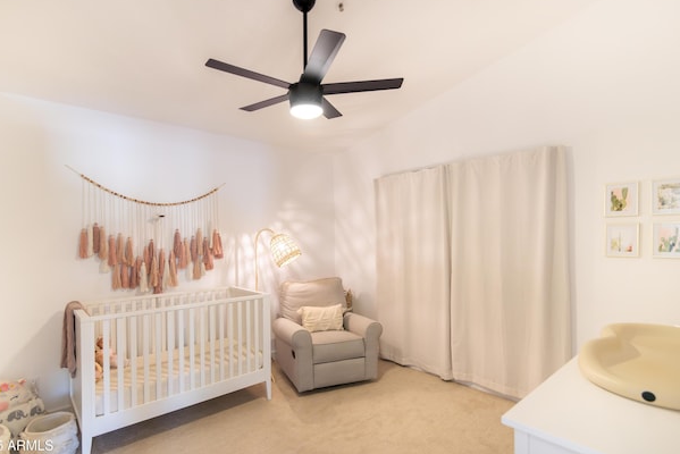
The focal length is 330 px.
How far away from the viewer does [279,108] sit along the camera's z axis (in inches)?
120

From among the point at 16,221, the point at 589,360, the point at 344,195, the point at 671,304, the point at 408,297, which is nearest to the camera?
the point at 589,360

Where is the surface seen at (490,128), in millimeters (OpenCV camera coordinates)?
(1283, -837, 2850)

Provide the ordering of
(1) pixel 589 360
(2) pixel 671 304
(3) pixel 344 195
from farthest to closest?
(3) pixel 344 195 → (2) pixel 671 304 → (1) pixel 589 360

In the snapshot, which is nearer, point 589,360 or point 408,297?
point 589,360

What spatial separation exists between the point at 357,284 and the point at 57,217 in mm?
3056

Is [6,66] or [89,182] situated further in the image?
[89,182]

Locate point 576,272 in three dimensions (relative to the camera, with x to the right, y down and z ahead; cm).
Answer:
(168, 33, 241)

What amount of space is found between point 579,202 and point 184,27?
282cm

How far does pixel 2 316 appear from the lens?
244 centimetres

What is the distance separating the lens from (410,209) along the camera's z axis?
3.43 m

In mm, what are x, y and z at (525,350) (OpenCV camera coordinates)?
(1431, 953, 2609)

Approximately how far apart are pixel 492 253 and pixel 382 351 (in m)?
1.68

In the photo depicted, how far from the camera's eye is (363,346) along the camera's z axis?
3.07m

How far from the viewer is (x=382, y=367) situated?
138 inches

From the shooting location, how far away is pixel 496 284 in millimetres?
2772

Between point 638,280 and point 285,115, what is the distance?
9.80ft

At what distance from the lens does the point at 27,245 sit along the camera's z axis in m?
2.54

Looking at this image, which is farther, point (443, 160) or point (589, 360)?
point (443, 160)

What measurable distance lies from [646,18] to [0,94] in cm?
444

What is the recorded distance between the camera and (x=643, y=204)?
2116 millimetres

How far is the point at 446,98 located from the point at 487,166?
82 centimetres

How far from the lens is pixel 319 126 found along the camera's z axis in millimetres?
3511
